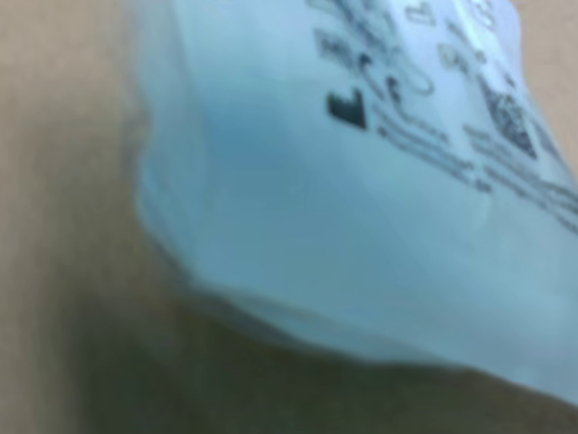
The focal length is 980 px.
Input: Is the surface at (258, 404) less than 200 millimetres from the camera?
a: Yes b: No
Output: a
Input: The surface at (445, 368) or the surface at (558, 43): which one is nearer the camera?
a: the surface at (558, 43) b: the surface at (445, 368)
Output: b
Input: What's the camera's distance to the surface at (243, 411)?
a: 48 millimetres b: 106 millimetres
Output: b
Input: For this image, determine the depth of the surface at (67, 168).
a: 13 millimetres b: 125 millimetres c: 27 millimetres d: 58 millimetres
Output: b
